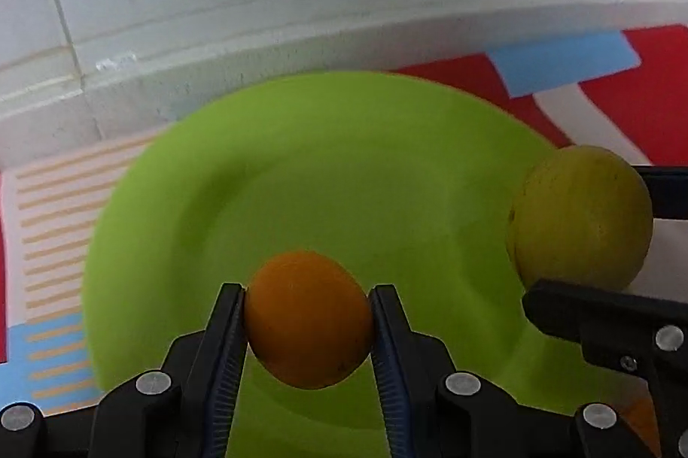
**The small orange fruit near (310, 329) is not as close as the small green fruit near (582, 213) to which side edge of the photo, left or right?**
Right.

**Someone behind the camera is looking at the small green fruit near (582, 213). Which way should they turn their head to see the small orange fruit near (310, 329), right or left?**
Left.

**If the photo were flipped upside down, which of the small orange fruit near (310, 329) or the small green fruit near (582, 213) would end up nearer the bottom edge?**
The small green fruit.

